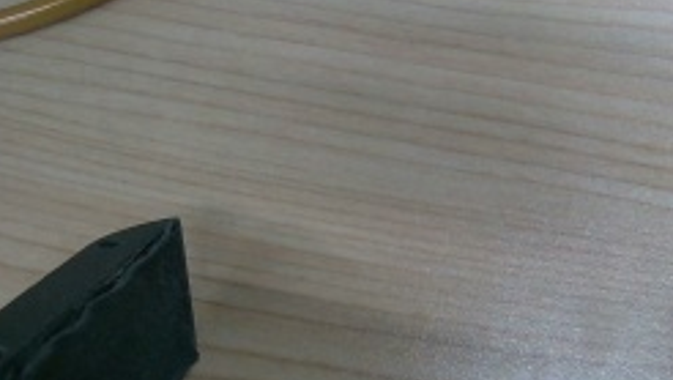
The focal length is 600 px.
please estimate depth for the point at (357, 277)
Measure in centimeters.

~11.5 cm

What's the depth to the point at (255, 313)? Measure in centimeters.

~11.5 cm

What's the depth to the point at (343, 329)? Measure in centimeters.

~11.1 cm

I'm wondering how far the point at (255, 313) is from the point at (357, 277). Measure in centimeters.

~2.0 cm

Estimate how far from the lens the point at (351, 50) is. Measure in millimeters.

~136 mm

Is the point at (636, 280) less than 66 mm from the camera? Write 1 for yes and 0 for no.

0

